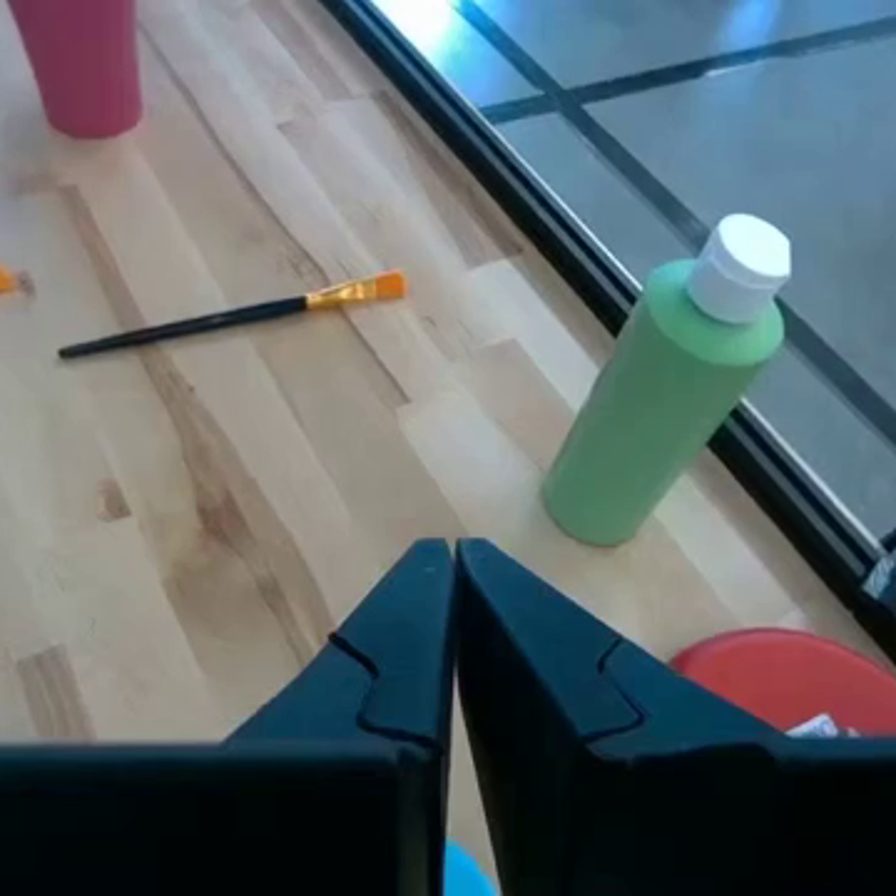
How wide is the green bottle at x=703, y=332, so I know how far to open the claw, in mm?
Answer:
47 mm.
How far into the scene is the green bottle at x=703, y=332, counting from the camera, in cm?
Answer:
26.8 cm.
